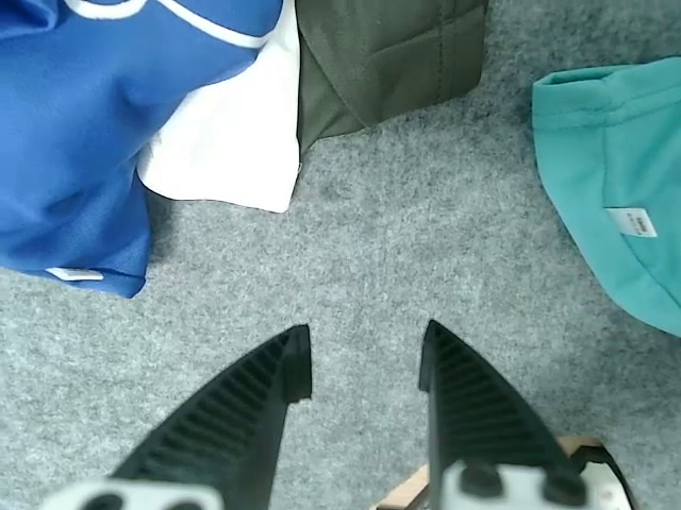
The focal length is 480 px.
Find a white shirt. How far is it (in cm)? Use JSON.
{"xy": [229, 139], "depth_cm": 17.0}
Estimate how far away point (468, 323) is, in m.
0.220
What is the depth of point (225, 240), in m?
0.198
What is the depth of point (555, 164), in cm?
18.8
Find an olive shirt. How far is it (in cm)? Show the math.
Pixel: (389, 52)
Endpoints: (300, 77), (480, 77)
Size in pixels = 480 - 300 = 180 px
Actual size ~ 6.5 cm
Distance from the camera = focal length * actual size / size in pixels = 480 * 6.5 / 180 = 17.3 cm
